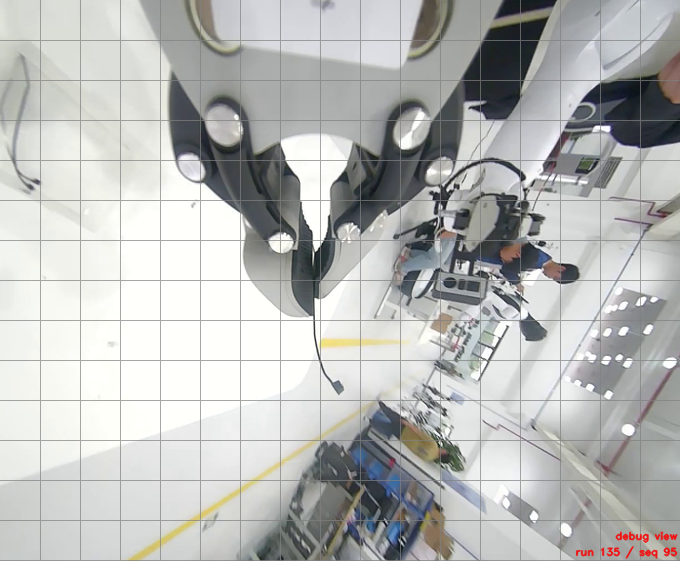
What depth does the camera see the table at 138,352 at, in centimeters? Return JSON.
{"result_cm": 31}
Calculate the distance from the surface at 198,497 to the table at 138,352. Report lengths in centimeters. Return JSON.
{"result_cm": 206}
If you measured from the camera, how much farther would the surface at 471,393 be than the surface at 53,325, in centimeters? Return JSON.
{"result_cm": 605}
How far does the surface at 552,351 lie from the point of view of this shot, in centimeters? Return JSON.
{"result_cm": 579}
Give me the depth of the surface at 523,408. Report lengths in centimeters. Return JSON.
{"result_cm": 585}
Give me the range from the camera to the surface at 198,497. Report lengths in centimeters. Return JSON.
{"result_cm": 154}
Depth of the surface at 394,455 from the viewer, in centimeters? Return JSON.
{"result_cm": 458}
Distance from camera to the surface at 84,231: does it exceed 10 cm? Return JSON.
{"result": true}
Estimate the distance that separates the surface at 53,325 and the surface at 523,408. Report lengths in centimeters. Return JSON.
{"result_cm": 776}
